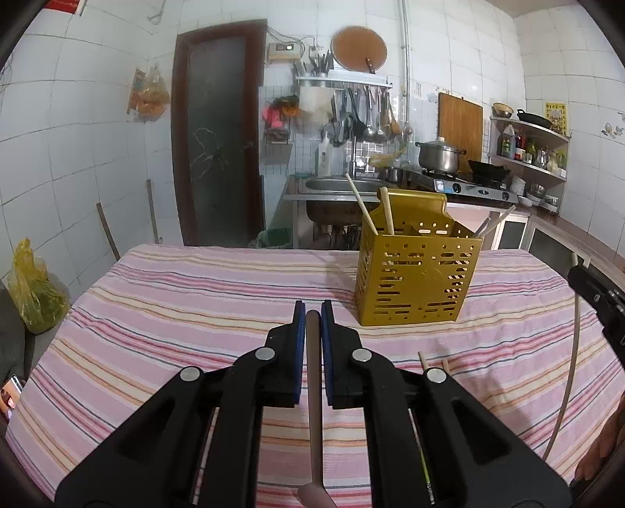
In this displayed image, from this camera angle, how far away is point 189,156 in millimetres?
1427

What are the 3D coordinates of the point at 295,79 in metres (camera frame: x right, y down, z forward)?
(-0.105, -1.048, 1.230)

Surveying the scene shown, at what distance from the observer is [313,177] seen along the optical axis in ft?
4.605

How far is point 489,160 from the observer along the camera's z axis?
1.490 m

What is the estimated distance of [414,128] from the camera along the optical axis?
137.9 cm

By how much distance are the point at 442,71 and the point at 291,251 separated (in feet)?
5.816

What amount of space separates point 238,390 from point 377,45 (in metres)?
1.798

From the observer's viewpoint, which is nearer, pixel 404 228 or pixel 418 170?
pixel 404 228

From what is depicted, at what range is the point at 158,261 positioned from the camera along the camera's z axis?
0.419 m

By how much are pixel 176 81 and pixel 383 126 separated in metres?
1.445

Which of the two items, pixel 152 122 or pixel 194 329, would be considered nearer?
pixel 194 329

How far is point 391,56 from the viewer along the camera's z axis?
117.1 centimetres

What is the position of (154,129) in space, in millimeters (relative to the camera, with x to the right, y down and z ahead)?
(-1129, -854, 1291)

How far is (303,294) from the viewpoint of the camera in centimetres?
36.0

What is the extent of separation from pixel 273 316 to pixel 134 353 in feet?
0.645

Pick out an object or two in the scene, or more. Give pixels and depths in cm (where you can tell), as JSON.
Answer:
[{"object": "dark brown utensil handle", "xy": [313, 391]}, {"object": "striped tablecloth", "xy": [195, 297], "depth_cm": 33.3}, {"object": "yellow slotted utensil holder", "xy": [416, 274], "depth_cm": 27.3}]

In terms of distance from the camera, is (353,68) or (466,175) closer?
(353,68)

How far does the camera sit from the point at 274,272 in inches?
16.17
